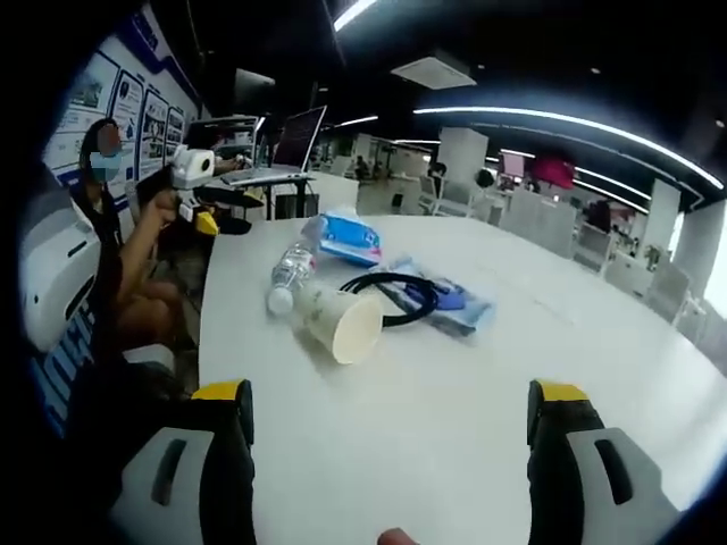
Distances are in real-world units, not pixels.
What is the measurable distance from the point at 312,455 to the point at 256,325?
186 millimetres

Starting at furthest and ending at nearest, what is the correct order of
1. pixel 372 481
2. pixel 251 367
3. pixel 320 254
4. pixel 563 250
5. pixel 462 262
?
pixel 563 250 → pixel 462 262 → pixel 320 254 → pixel 251 367 → pixel 372 481

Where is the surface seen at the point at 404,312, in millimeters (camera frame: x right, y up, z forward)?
(25, -54, 354)

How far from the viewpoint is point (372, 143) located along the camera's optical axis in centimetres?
510.2

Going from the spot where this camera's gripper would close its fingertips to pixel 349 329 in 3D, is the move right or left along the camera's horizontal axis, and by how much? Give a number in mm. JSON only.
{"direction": "left", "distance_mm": 49}

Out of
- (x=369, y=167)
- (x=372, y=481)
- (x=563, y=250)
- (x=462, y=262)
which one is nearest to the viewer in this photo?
(x=372, y=481)

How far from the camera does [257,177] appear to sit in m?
0.62

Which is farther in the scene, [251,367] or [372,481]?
[251,367]

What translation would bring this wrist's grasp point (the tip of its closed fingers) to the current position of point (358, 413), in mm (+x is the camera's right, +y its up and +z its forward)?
(-39, -71, 68)

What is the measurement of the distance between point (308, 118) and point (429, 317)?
0.79 metres

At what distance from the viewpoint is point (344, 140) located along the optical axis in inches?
200.57

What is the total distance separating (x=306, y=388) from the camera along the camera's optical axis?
0.687 ft

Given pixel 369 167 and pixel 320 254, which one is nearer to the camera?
pixel 320 254

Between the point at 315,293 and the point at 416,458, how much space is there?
19.8cm

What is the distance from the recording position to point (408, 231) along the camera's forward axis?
76.4 cm

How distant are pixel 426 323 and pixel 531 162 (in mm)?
3696

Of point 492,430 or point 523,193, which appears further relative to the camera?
point 523,193

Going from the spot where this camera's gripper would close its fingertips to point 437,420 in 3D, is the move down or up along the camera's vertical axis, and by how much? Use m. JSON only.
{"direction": "down", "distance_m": 0.083}

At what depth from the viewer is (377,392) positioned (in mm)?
222

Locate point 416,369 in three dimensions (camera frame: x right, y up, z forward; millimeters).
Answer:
(32, -105, 258)

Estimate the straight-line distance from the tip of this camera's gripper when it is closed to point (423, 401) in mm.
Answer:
117

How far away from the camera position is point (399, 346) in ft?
0.94

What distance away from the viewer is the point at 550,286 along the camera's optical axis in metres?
0.54

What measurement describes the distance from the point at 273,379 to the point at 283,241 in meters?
0.41

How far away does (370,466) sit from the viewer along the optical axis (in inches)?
5.88

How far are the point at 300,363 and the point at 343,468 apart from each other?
125mm

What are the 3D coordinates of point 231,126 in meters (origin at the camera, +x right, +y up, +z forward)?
(-3.155, 3.013, 3.370)
